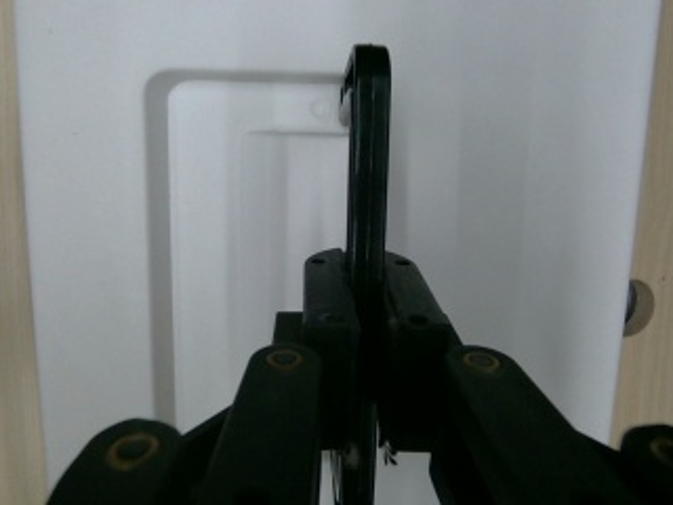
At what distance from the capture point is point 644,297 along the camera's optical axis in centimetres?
40.0

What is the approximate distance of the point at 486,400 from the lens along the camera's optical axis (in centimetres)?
6.5

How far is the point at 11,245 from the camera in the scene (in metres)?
0.285

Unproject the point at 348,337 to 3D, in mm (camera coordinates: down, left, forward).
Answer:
(14, -2, 78)

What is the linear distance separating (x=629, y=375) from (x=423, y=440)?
1.357ft

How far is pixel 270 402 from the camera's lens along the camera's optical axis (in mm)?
63

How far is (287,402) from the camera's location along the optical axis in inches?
2.48

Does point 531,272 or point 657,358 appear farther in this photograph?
point 657,358

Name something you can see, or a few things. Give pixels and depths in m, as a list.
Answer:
- black handle [366, 158]: 0.087 m

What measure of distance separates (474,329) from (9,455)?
32.8cm

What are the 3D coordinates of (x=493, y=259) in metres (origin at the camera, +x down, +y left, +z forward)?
(0.003, -0.060, 0.179)

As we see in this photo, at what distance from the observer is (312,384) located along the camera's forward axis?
0.221ft

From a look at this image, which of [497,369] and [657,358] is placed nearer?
[497,369]

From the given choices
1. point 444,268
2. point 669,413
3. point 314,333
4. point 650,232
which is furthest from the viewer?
point 669,413

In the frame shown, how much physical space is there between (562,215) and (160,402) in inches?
6.83

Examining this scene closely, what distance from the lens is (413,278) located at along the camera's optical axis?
97mm

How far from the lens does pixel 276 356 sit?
0.074 m
